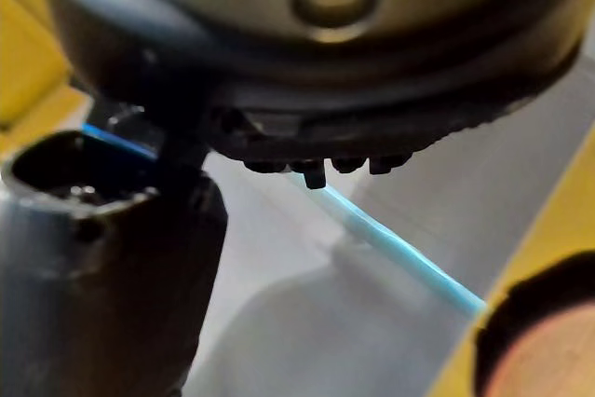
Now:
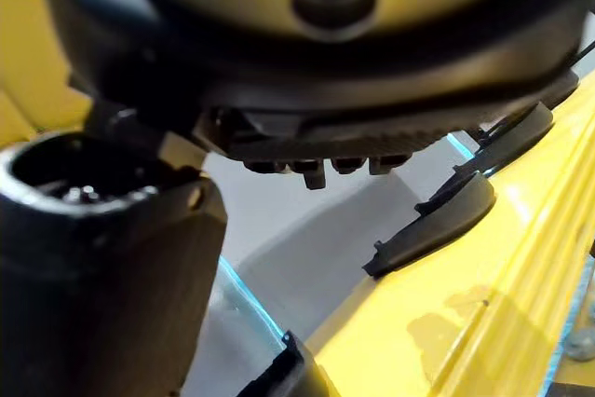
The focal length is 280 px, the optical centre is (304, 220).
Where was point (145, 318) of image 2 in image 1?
on the gripper
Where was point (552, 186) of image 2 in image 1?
out of view
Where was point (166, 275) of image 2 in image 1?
on the gripper
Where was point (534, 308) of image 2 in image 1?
out of view
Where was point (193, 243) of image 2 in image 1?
on the gripper
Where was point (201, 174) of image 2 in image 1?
on the gripper
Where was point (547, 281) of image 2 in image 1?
out of view
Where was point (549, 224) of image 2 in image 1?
out of view
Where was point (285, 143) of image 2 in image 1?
on the gripper
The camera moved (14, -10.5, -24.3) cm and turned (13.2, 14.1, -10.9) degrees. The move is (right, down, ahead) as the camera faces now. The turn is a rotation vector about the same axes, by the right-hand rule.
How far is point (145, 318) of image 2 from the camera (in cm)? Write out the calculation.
Match in image 1: it moves with the camera, so can't triangulate
Depth ≈ 5.6 cm
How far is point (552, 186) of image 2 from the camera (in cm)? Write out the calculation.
Match in image 1: out of view, so can't triangulate
Depth ≈ 26.5 cm
